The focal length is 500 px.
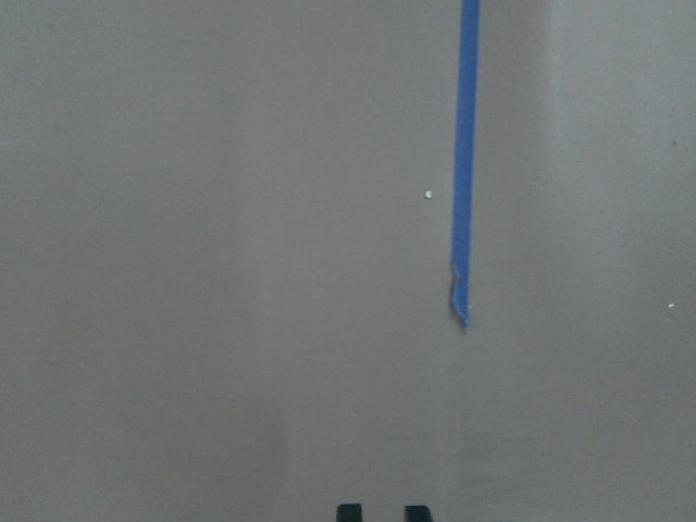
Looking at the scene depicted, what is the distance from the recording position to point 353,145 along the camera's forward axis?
0.259 m

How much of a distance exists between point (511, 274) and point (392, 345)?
7.2 centimetres

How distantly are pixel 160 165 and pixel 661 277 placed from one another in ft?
0.874

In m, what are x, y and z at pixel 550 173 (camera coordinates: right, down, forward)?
(0.107, -0.048, 0.268)

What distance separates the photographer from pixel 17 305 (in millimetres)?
237

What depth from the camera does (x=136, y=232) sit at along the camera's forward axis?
0.245m

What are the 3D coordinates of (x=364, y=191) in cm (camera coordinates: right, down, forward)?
(0.9, -3.6, 25.8)

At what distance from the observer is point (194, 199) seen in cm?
24.9

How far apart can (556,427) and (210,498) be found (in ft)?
0.568

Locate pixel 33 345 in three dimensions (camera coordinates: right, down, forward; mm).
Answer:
(-148, 39, 236)

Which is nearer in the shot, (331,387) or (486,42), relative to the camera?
(331,387)

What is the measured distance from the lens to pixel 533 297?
260 millimetres

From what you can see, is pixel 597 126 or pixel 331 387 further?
pixel 597 126

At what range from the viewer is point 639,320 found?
0.265 m

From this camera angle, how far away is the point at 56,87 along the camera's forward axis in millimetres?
247

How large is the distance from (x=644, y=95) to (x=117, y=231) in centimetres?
28.6

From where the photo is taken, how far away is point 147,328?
241mm

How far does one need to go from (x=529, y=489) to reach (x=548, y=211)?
0.142m

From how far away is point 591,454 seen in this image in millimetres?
256

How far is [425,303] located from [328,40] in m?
0.145
